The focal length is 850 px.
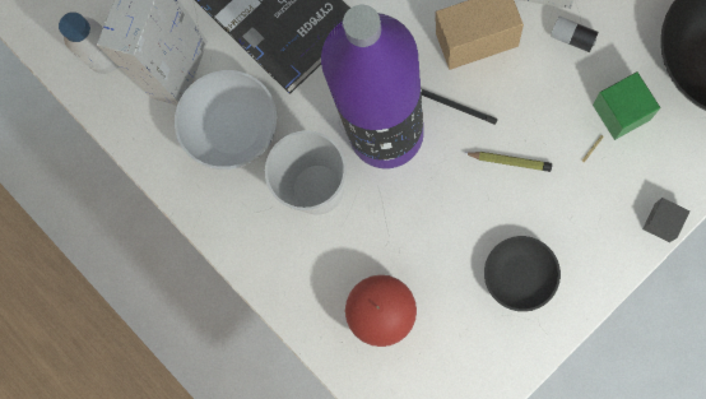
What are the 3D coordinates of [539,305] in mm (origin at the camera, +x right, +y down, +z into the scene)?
(204, 115, 911)

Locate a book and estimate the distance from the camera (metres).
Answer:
(270, 5), 1.021 metres

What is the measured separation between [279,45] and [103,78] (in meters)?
0.218

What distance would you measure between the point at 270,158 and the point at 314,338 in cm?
20.8

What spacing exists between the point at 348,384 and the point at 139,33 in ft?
1.410

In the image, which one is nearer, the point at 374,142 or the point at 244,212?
the point at 374,142

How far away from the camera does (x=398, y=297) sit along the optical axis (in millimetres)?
885

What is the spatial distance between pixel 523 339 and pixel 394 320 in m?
0.156

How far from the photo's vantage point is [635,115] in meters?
0.917

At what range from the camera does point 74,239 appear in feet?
5.540

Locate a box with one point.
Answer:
(478, 28)

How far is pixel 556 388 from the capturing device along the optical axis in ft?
5.031

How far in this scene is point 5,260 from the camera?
135.1cm

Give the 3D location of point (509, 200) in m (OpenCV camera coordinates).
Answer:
(0.179, 0.001, 0.961)

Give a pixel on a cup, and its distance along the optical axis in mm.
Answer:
(306,172), 988 mm

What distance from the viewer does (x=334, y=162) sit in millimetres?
952

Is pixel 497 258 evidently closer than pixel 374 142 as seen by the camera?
No

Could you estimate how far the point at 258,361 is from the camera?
160.1cm

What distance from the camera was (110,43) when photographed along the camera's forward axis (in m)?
0.869
